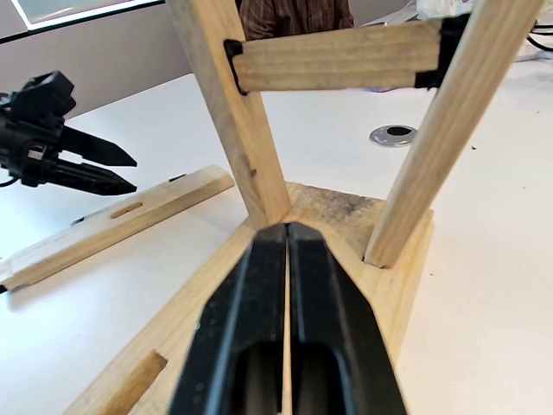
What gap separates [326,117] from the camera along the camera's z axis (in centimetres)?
41.6

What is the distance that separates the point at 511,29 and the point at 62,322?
12.07 inches

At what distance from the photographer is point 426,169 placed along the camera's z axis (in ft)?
0.383

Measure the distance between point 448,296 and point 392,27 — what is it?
0.152m

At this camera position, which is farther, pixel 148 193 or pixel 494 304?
pixel 148 193

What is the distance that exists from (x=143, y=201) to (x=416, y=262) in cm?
27.1

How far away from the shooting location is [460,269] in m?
0.179

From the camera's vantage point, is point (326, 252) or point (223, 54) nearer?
point (326, 252)

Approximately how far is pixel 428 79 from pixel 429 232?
4.19 inches

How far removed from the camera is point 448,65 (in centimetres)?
10.1

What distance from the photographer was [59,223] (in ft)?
1.034

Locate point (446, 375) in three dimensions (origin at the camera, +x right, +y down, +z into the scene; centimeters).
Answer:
(8.6, 8.0, 13.5)

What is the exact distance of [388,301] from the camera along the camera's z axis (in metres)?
0.146

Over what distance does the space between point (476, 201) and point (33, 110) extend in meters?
0.392

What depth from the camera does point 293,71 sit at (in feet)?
0.437

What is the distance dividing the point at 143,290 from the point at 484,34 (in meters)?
0.250

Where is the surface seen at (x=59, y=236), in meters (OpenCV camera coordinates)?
(-0.223, 0.016, 0.264)

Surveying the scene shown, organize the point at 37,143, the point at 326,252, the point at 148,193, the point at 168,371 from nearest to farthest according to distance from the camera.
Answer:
1. the point at 326,252
2. the point at 168,371
3. the point at 37,143
4. the point at 148,193

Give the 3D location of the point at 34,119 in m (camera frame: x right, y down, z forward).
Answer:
(-0.218, -0.089, 0.231)

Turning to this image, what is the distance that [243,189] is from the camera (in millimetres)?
188

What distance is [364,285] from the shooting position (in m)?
0.155

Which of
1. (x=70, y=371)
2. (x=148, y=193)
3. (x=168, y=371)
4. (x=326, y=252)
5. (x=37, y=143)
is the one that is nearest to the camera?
(x=326, y=252)

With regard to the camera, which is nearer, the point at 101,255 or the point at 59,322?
the point at 59,322
